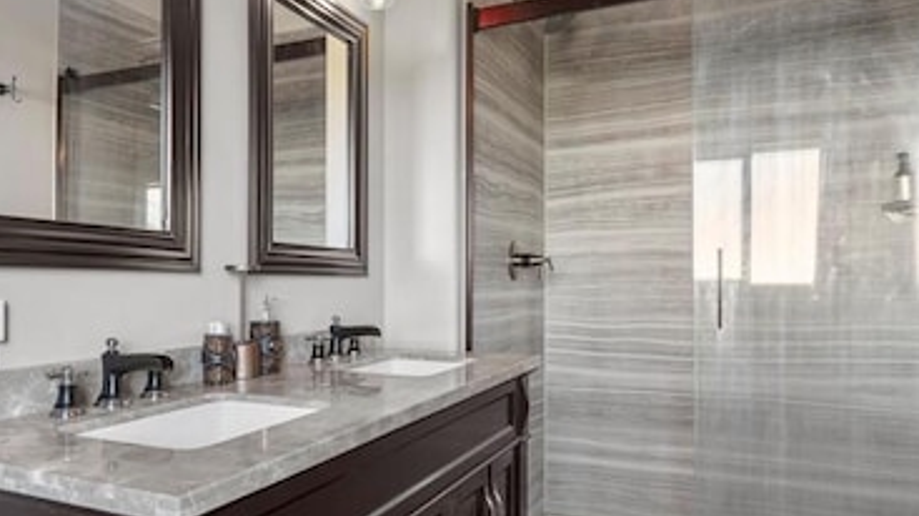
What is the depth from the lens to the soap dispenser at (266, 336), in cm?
178.2
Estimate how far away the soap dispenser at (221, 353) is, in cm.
160.4
